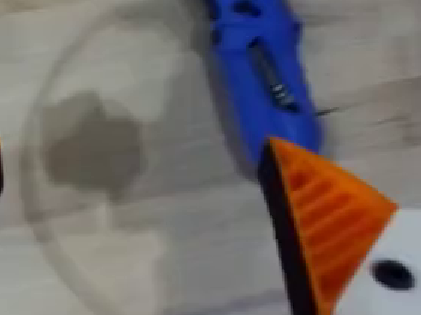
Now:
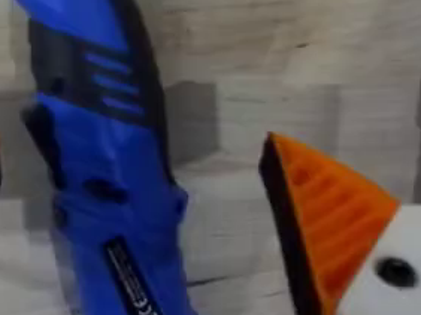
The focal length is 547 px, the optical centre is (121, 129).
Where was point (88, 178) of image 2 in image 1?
[234, 1]
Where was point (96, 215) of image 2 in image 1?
[242, 25]
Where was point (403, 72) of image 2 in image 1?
out of view
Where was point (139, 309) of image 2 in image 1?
[279, 89]
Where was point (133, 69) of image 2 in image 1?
out of view
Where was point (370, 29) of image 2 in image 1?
out of view
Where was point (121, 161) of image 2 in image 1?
out of view
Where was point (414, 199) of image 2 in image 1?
out of view
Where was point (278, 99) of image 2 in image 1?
out of view
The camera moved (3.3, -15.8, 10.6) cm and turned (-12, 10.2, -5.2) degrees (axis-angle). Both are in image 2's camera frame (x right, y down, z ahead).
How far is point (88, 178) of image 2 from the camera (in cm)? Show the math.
Same point in image 1: (234, 1)
Lens distortion: small
Corrected for the turn = (234, 1) rotated by (12, -10.2, 5.2) degrees = (156, -116)
Parallax in y = -116 - 178 = -294 px
Pixels from centre = -116 - 129 = -245 px
Depth = (focal length × move down - pixels from centre × move ahead) / parallax = (547 × (-15.8) - (-245) × 10.6) / (-294) = (-8642.6 - (-2597)) / (-294) = -6045.6 / (-294) = 20.6 cm
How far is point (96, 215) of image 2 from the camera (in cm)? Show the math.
Same point in image 1: (242, 25)
Lens distortion: small
Corrected for the turn = (242, 25) rotated by (12, -10.2, 5.2) degrees = (161, -89)
Parallax in y = -89 - 215 = -304 px
Pixels from centre = -89 - 129 = -218 px
Depth = (focal length × move down - pixels from centre × move ahead) / parallax = (547 × (-15.8) - (-218) × 10.6) / (-304) = (-8642.6 - (-2310.8)) / (-304) = -6331.8 / (-304) = 20.8 cm
